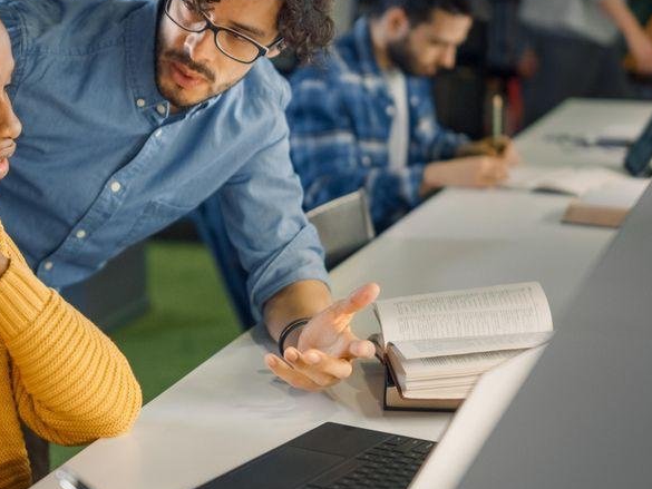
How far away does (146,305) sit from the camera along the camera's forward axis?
14.0ft

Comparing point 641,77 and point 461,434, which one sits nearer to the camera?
point 461,434

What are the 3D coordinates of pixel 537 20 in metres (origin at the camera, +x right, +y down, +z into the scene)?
(0.77, -0.81, 4.76)

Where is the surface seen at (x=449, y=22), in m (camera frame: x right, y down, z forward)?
(0.29, -0.53, 3.10)

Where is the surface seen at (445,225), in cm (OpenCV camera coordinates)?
(25, -4, 277)

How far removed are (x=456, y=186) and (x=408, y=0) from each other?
458mm

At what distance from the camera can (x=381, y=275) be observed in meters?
2.35

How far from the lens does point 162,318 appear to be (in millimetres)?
4230

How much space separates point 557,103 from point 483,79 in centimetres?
74

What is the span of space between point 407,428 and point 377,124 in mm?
1546

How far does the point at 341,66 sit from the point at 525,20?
194 centimetres

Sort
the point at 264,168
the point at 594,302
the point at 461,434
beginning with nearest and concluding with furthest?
the point at 594,302 < the point at 461,434 < the point at 264,168

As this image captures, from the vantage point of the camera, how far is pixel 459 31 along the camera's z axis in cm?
315

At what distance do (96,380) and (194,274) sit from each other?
10.6 feet

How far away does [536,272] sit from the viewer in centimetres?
238

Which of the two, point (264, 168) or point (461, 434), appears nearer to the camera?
point (461, 434)

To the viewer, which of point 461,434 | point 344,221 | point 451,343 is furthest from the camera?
point 344,221

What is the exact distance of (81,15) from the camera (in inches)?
74.7

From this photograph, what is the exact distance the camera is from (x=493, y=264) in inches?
96.2

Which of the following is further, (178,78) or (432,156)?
(432,156)

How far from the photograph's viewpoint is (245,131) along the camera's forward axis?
6.37ft

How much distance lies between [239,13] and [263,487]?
2.17 feet

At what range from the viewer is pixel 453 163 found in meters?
3.10
